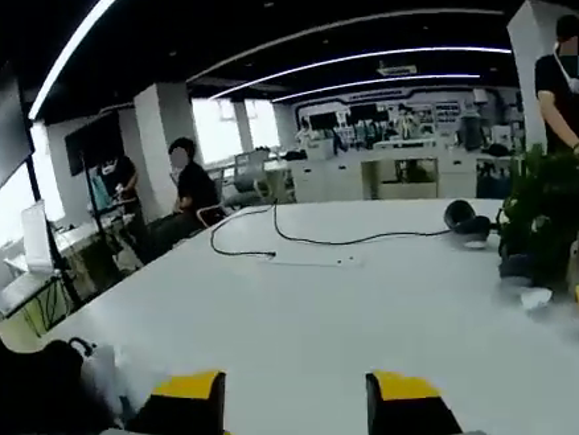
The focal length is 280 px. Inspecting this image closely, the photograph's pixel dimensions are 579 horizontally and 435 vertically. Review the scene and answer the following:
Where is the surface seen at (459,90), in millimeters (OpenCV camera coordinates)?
(3924, -3131, 5206)

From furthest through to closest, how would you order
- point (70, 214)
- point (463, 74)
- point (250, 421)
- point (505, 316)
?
point (463, 74) → point (70, 214) → point (505, 316) → point (250, 421)

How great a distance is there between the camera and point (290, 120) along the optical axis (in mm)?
6495

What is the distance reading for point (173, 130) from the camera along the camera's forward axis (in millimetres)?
4534

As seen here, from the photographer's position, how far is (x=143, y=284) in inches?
30.18

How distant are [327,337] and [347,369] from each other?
3.19 inches

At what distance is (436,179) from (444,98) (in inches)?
171.81

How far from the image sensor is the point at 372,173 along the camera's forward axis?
3182 mm

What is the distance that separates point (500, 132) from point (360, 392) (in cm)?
333.6

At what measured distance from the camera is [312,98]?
6.17 meters

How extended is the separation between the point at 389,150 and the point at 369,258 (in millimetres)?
2729

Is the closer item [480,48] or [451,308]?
[451,308]

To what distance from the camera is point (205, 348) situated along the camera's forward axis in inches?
17.54

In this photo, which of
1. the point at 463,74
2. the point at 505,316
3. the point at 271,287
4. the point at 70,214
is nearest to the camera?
the point at 505,316

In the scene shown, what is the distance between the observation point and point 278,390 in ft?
1.09

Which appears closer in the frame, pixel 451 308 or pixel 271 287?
pixel 451 308

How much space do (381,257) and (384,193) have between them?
3661 millimetres

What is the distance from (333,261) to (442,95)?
6542 millimetres

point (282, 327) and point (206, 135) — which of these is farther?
point (206, 135)

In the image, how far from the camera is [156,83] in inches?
163.29

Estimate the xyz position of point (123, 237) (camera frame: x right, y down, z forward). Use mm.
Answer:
(-1611, 151, 2365)

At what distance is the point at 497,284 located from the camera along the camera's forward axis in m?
0.44

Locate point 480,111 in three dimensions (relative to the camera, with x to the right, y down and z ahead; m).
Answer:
(4.559, -2.731, 5.268)
